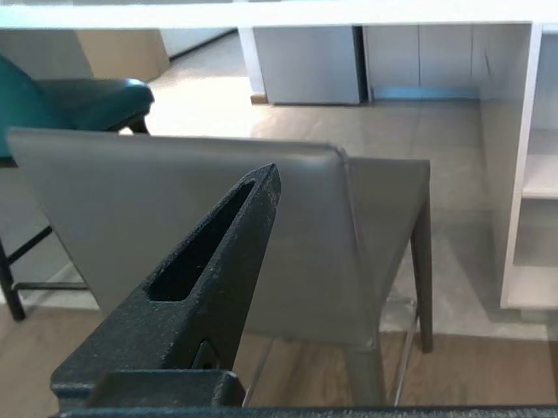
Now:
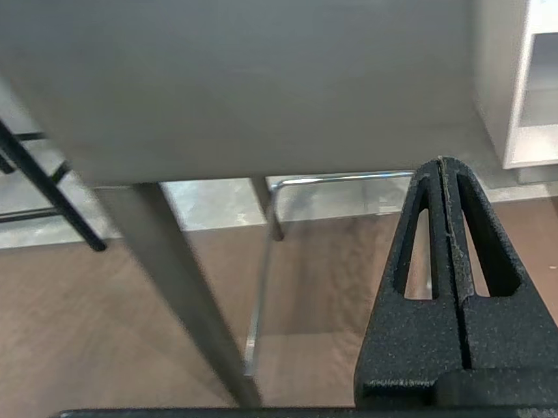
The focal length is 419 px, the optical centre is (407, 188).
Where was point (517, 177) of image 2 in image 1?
[519, 314]
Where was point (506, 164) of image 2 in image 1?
[503, 304]
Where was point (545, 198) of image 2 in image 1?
[544, 342]
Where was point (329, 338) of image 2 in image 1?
out of view
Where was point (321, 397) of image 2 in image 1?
out of view
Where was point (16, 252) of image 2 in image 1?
[87, 312]
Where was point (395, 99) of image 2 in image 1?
[308, 300]
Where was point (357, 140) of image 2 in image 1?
[284, 321]
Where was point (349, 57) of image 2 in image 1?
[273, 271]
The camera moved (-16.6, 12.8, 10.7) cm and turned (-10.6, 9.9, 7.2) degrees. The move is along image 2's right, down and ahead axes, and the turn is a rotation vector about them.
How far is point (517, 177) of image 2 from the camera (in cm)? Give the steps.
Same point in image 1: (519, 314)
Lens distortion: small
With the camera's turn undone = (519, 314) rotated by (10.6, -9.9, -7.2) degrees = (451, 221)
Disparity in x = 451 - 517 = -66 px
Pixels from centre = 451 - 407 = 44 px
Depth = (focal length * move right - pixels from centre * move ahead) / disparity = (419 * (-16.6) - 44 * 10.7) / (-66) = (-6955.4 - 470.8) / (-66) = -7426.2 / (-66) = 112.5 cm
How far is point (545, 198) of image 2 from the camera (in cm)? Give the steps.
Same point in image 1: (544, 342)
Lens distortion: small
With the camera's turn undone = (544, 342) rotated by (10.6, -9.9, -7.2) degrees = (475, 242)
Disparity in x = 475 - 545 = -70 px
Pixels from centre = 475 - 407 = 68 px
Depth = (focal length * move right - pixels from centre * move ahead) / disparity = (419 * (-16.6) - 68 * 10.7) / (-70) = (-6955.4 - 727.6) / (-70) = -7683 / (-70) = 109.8 cm
